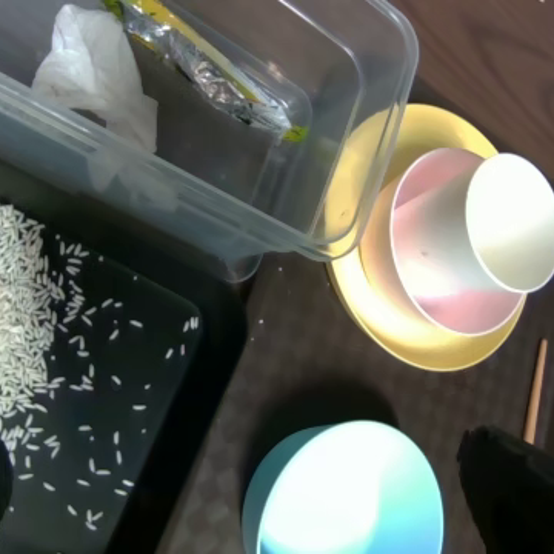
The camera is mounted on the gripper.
Depth-wise, along the approach, the pink bowl at (468, 313) lies in front of the fingers by 7.9 inches.
Straight-line range from the fingertips to the black tray at (188, 293): 7.7 inches.
Compared with the jaws, the pink bowl at (468, 313) is off to the right.
